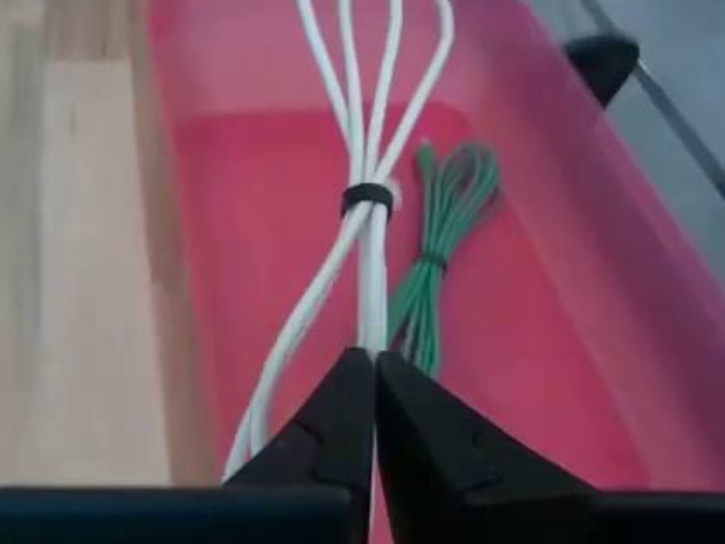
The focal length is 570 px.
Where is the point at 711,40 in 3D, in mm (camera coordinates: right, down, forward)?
(1359, -902, 2320)

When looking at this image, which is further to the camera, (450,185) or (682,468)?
(450,185)

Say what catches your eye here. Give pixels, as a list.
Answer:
- green cable (440,222)

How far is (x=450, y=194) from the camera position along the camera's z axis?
0.286 m

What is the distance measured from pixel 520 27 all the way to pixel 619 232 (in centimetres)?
11.8

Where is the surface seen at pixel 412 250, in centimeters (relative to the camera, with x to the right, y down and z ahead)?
(2.3, -1.0, 27.2)

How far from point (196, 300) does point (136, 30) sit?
17.7 centimetres

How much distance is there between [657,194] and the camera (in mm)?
240

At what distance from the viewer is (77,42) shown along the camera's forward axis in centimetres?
29.8

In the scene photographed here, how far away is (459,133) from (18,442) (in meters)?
0.258

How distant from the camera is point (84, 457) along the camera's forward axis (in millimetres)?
193

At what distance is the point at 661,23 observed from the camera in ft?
7.549

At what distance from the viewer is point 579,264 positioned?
0.282m

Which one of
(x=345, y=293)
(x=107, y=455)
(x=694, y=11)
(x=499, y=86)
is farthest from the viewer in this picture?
(x=694, y=11)

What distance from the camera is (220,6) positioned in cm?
25.2

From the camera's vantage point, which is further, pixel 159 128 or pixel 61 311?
pixel 159 128

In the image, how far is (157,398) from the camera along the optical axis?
210mm

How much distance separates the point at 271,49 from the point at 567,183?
0.160 metres
